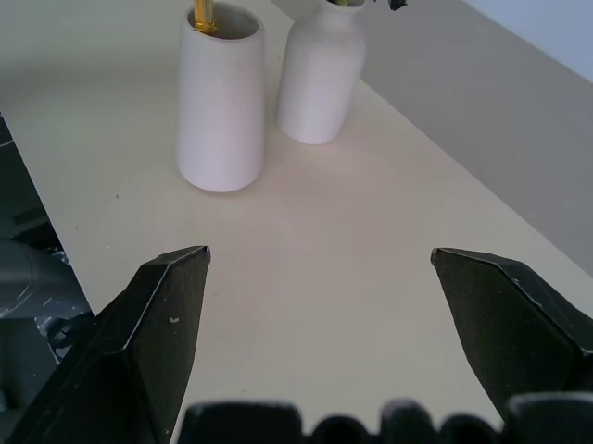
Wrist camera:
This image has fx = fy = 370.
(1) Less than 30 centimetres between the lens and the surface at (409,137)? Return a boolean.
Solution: false
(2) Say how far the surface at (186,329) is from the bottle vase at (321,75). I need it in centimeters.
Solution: Roughly 30.1 centimetres in a straight line.
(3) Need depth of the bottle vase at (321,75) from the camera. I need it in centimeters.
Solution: The bottle vase at (321,75) sits about 33.4 centimetres away.
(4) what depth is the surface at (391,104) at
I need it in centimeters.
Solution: About 48.6 centimetres from the camera.
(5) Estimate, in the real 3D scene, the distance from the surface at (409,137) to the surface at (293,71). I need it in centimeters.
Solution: They're about 18.8 centimetres apart.
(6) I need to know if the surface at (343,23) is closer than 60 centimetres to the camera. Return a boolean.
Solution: true
